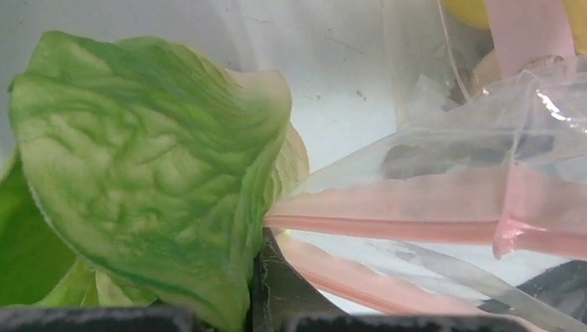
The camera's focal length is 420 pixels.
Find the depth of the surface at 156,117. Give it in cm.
approximately 10.3 cm
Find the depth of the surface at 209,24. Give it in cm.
approximately 22.0 cm
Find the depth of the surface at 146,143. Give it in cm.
approximately 9.8 cm
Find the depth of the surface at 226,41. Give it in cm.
approximately 22.5 cm
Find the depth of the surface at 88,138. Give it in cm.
approximately 9.2 cm
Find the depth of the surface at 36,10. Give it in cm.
approximately 19.6 cm
